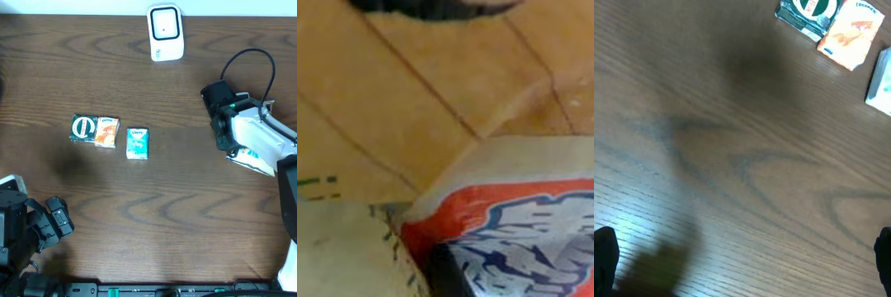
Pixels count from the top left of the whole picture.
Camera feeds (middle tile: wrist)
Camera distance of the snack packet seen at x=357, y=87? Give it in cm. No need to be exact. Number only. 6
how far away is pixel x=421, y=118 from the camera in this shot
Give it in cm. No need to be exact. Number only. 6
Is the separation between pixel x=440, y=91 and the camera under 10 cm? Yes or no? yes
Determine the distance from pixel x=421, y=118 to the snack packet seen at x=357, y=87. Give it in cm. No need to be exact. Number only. 1
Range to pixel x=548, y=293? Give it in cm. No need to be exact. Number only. 10
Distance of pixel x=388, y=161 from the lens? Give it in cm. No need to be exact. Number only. 6
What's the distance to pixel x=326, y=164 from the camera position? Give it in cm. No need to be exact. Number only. 6
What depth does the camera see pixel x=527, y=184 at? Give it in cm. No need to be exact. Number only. 7
